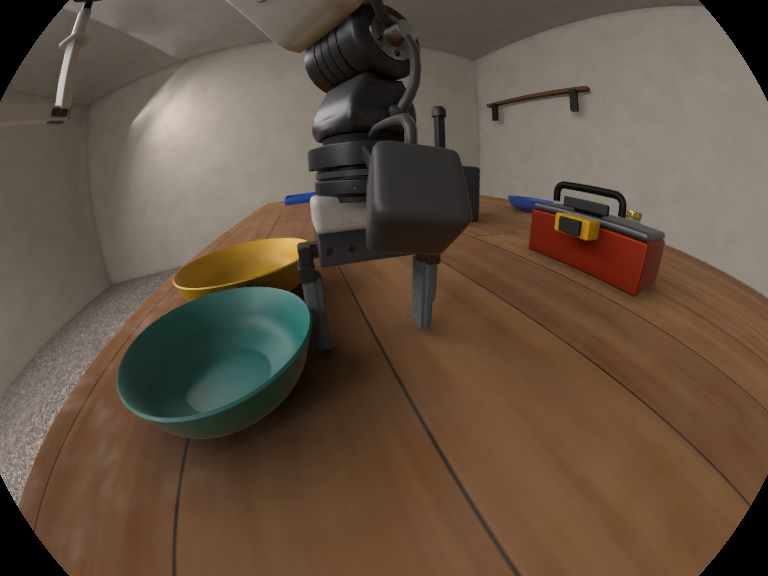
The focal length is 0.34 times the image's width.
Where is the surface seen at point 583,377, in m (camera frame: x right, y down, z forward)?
(0.141, 0.063, 0.136)

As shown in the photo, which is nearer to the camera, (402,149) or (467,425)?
(402,149)

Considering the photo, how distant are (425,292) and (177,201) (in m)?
4.390

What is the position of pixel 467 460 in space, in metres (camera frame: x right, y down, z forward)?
(0.041, 0.084, 0.101)

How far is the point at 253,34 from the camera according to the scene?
200.7cm

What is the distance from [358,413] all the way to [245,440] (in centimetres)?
6.8

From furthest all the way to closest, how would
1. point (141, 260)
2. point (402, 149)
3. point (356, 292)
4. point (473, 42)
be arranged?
point (141, 260), point (473, 42), point (356, 292), point (402, 149)

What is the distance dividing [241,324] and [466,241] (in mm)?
403

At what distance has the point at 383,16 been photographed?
0.257 feet

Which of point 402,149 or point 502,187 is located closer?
point 402,149

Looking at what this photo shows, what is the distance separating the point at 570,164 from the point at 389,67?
3728 millimetres

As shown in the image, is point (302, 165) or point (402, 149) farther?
point (302, 165)

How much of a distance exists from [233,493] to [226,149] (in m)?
4.172

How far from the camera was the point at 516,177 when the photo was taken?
11.474 ft

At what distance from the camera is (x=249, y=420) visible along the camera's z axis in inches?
3.88

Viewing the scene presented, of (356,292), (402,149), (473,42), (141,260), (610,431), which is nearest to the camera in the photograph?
(402,149)

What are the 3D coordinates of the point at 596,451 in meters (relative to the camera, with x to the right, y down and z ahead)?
(0.115, 0.088, 0.084)

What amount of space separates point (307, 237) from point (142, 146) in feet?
14.773

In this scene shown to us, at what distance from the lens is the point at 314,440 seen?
11.6 cm

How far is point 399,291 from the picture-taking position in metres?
0.277

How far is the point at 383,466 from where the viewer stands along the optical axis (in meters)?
0.102

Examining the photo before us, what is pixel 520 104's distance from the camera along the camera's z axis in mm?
2882

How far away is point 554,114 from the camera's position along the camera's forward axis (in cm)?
240.7
